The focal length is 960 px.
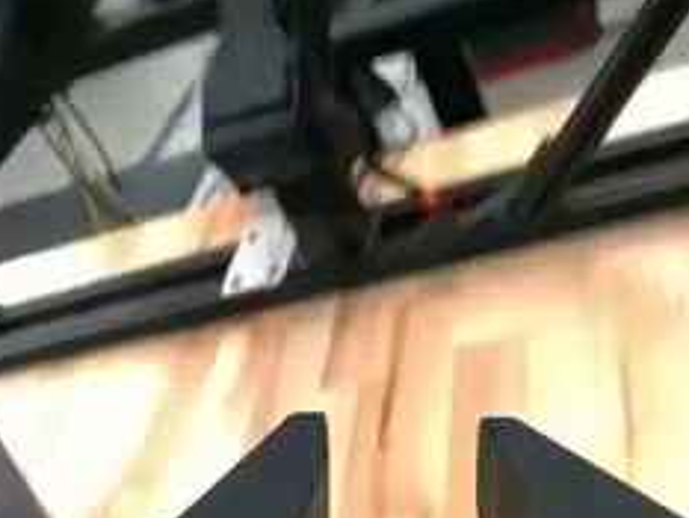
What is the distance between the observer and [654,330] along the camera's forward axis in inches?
20.52

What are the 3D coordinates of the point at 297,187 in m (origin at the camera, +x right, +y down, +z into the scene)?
(-0.032, -0.046, 0.633)

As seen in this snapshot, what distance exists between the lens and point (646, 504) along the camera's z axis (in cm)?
8.2

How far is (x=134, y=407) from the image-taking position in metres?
0.651

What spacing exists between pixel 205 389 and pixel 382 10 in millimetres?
428

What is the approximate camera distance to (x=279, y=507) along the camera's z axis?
0.259ft

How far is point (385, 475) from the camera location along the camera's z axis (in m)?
0.511

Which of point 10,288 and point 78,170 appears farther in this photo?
point 78,170

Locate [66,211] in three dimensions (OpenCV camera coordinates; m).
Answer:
(-0.950, -0.160, 3.245)

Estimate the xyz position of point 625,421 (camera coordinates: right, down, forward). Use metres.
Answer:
(0.139, 0.081, 0.477)

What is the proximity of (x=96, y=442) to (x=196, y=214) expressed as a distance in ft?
0.864

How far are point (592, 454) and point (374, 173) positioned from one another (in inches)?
10.28

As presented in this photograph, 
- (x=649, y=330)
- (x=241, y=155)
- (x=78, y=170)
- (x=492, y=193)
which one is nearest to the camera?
(x=649, y=330)

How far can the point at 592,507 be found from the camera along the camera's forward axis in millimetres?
81

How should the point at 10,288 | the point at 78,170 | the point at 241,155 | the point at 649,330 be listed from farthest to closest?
the point at 78,170 → the point at 10,288 → the point at 241,155 → the point at 649,330

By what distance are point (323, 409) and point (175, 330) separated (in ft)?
0.591

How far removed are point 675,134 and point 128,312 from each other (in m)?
0.412

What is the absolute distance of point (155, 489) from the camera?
57.3 centimetres

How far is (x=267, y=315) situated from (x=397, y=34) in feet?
1.116

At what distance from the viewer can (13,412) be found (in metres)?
0.707

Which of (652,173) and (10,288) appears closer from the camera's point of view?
(652,173)

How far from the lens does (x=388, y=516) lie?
48.7 centimetres
